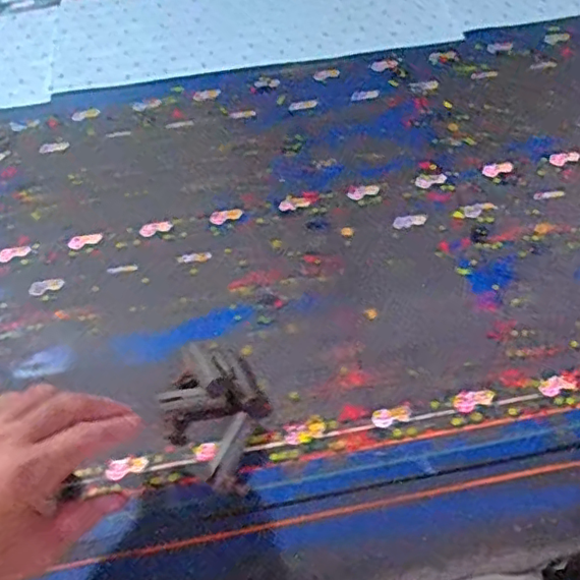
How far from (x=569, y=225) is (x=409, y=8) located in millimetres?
399

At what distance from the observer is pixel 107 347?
55.2 centimetres

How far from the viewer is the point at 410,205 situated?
0.615 metres

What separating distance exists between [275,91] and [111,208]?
257 millimetres

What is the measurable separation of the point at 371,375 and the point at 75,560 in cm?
28.2

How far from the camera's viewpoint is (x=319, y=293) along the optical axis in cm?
56.9

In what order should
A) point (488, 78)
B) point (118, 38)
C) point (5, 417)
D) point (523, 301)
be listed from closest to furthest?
1. point (5, 417)
2. point (523, 301)
3. point (488, 78)
4. point (118, 38)

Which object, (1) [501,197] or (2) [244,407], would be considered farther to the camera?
(1) [501,197]

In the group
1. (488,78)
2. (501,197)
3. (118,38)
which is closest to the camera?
(501,197)

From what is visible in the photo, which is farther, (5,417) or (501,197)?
(501,197)

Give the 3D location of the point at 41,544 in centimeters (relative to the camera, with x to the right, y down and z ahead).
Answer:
(-16.1, 16.5, 37.0)

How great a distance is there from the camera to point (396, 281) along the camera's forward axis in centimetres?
57.0

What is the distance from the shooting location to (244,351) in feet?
1.748

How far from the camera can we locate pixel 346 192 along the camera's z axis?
2.057 ft

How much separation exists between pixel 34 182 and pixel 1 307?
0.537 feet

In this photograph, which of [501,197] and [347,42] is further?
[347,42]

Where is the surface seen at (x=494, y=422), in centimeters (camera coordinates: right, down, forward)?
(17.4, 11.3, 49.0)

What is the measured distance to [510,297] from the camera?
0.550m

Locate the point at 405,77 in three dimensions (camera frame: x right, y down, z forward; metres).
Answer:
(0.144, -0.265, 0.716)

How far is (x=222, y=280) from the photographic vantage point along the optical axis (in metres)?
0.580

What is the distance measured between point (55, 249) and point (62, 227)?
0.028 metres

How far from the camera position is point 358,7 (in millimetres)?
793

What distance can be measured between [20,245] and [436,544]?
19.58 inches
